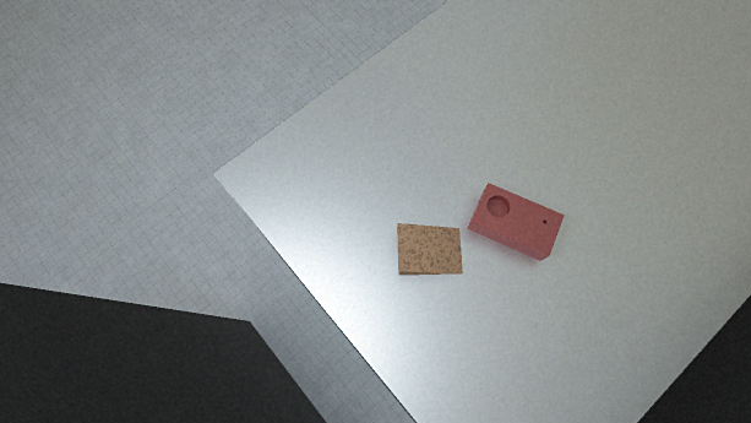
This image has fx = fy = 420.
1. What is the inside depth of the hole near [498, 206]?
14 mm
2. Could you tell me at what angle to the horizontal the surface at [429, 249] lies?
21 degrees
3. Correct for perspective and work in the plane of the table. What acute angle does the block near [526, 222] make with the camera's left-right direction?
26 degrees
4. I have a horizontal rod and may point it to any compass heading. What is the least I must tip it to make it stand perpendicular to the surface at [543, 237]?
90 degrees
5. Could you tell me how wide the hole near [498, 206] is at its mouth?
29 mm
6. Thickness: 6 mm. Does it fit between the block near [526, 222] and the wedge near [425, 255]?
yep
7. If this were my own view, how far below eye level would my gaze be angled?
72 degrees
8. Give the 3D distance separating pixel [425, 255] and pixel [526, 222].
133 mm
